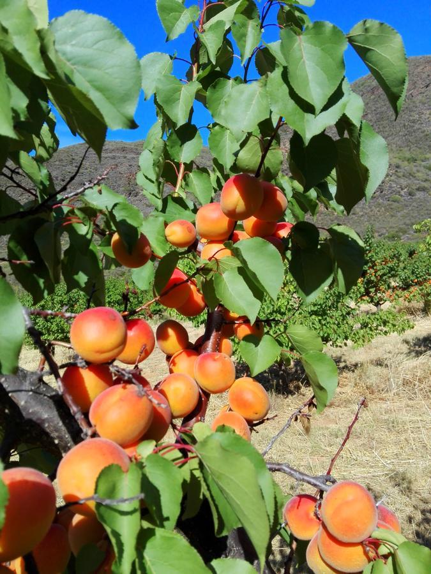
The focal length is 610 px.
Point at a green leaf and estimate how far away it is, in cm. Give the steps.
Position in the image: (99, 65)
Edges: (69, 13), (136, 126)
Span in pixels = √((136 - 69)² + (126 - 13)²) = 131 px
True span ≈ 8.1 cm
Distance = focal length · true span / span in pixels = 610 · 8.1 / 131 = 37.7 cm
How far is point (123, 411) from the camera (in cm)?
40.8
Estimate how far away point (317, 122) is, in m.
0.459
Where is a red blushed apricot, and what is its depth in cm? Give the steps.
Position in the image: (87, 470)
Edges: (64, 501), (109, 441)
Span in pixels = √((109 - 64)² + (501 - 441)²) = 75 px
True span ≈ 4.7 cm
Distance = focal length · true span / span in pixels = 610 · 4.7 / 75 = 38.2 cm
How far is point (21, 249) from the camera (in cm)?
50.1
